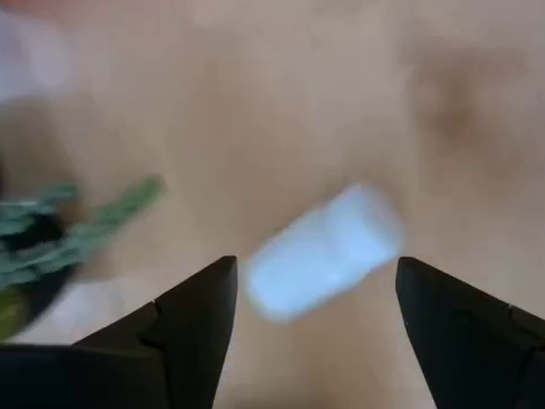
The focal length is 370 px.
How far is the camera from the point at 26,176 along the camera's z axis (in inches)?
11.59

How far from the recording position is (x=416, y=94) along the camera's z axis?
16.7 centimetres

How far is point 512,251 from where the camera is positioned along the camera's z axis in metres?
0.169

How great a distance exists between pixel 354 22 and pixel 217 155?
0.102 m

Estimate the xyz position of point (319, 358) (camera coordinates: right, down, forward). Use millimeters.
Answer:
(30, 96, 229)

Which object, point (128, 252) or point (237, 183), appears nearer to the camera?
point (237, 183)

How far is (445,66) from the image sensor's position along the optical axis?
0.522ft

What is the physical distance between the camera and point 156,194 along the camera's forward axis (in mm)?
244

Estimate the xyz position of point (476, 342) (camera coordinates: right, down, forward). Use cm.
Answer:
(3.8, 2.5, 6.7)

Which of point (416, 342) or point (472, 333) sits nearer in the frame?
point (472, 333)

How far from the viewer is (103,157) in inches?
10.03

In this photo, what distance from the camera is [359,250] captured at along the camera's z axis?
162mm

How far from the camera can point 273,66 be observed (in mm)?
190

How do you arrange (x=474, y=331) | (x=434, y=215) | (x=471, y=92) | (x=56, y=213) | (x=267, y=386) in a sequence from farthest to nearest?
1. (x=56, y=213)
2. (x=267, y=386)
3. (x=434, y=215)
4. (x=471, y=92)
5. (x=474, y=331)

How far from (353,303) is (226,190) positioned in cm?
10.0

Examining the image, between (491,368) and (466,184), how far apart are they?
0.406 ft

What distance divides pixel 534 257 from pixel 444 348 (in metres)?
0.121

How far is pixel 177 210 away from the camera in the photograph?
241mm

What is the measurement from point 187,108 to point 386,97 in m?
0.113

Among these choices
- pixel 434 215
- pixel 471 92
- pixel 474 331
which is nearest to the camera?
pixel 474 331

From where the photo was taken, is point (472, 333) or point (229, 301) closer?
point (472, 333)

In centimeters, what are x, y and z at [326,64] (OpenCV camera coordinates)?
(2.6, -6.8, 17.9)

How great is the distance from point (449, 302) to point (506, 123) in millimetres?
117
